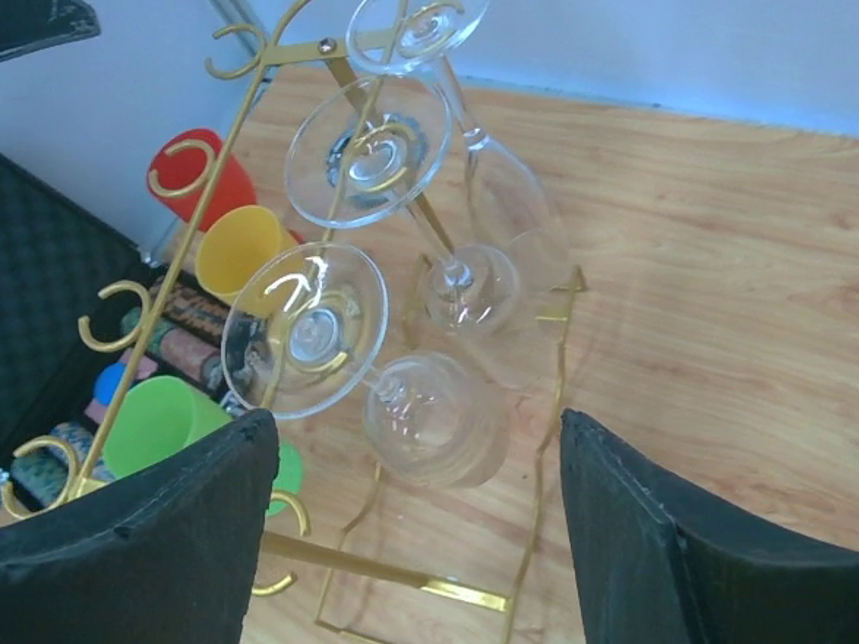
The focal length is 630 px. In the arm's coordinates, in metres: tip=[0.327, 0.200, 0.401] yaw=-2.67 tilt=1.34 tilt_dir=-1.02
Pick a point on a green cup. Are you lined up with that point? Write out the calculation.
Green cup: at (170, 416)
Where the gripper would land if lowered vertically: (591, 582)
Error right in the picture ≈ -0.310 m
Error up in the picture ≈ 0.125 m
Picture right, in the arm's axes = (cos(yaw), sin(yaw)) = (cos(-2.67), sin(-2.67)) = (-0.891, -0.454)
Picture up, in the arm's axes = (-sin(yaw), cos(yaw)) = (0.454, -0.891)
Move = error right × picture right + error up × picture up = -0.310 × (-0.891, -0.454) + 0.125 × (0.454, -0.891) = (0.333, 0.029) m
Target = tip + move = (0.327, 0.200) + (0.333, 0.029) = (0.660, 0.229) m
Distance to move = √(0.333² + 0.029²) = 0.334 m
Lined up (within 0.02 m)? 0.334 ≥ 0.02, so no
